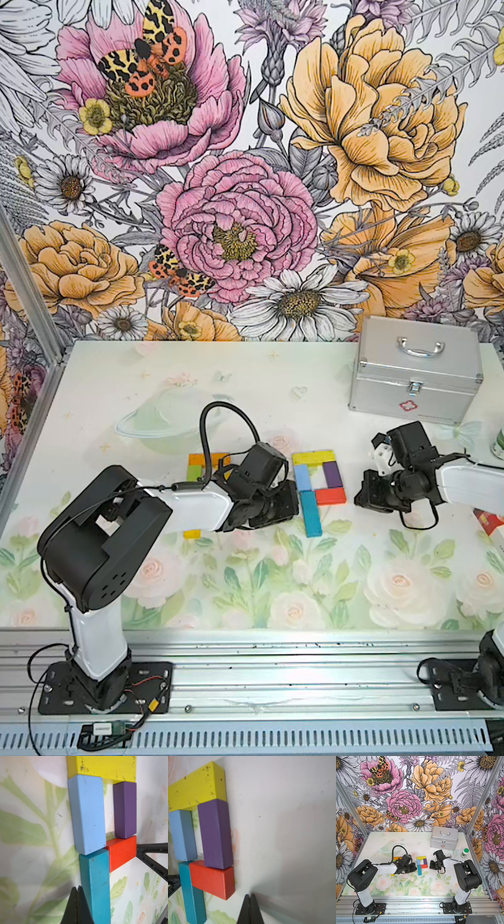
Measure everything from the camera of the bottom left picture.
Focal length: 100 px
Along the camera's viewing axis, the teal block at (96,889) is 105 millimetres out.
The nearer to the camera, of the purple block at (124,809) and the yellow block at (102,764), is the yellow block.
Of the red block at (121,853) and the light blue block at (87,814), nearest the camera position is the light blue block.
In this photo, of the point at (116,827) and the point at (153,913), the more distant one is the point at (153,913).
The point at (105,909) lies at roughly 119 millimetres from the camera.
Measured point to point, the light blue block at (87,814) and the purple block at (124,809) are 57 millimetres apart.
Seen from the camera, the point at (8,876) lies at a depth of 66 millimetres.
